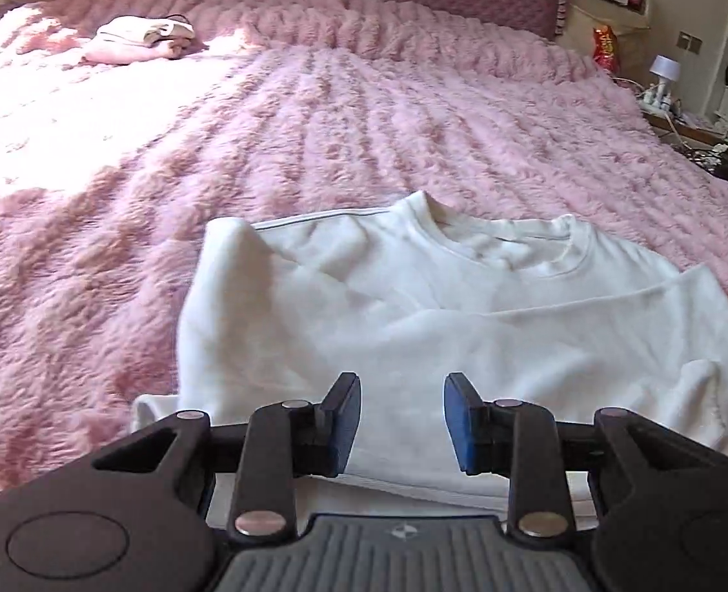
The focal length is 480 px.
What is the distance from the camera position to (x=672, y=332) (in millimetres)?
352

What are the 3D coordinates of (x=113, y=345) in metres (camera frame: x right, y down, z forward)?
(-0.154, 0.032, 0.270)

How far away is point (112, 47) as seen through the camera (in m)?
0.973

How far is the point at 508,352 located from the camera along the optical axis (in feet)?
1.015

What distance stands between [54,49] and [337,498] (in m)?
1.361

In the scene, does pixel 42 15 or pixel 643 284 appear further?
pixel 42 15

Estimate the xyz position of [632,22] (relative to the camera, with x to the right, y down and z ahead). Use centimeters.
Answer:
(116.2, -119.9, 164.7)

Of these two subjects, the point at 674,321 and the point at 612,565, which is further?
the point at 674,321

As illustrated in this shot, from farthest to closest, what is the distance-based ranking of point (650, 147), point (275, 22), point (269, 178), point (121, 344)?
point (275, 22), point (650, 147), point (269, 178), point (121, 344)

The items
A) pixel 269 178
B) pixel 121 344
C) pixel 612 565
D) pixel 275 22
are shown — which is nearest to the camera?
pixel 612 565

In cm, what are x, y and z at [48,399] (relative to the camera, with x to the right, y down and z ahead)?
(-18.0, 6.0, 23.0)

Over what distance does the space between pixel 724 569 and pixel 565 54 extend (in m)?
1.668

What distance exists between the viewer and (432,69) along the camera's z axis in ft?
4.245

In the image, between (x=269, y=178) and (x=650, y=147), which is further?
(x=650, y=147)

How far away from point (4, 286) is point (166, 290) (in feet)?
0.473

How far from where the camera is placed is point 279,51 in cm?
119.9

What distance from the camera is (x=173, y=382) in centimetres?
25.8

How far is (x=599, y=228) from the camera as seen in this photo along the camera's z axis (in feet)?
1.677

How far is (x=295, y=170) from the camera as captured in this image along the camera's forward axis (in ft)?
1.739

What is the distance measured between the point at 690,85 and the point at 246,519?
2935 mm

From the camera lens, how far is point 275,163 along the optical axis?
53.9 cm

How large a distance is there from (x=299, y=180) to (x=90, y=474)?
0.472 meters

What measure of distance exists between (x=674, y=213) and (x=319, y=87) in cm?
68.4
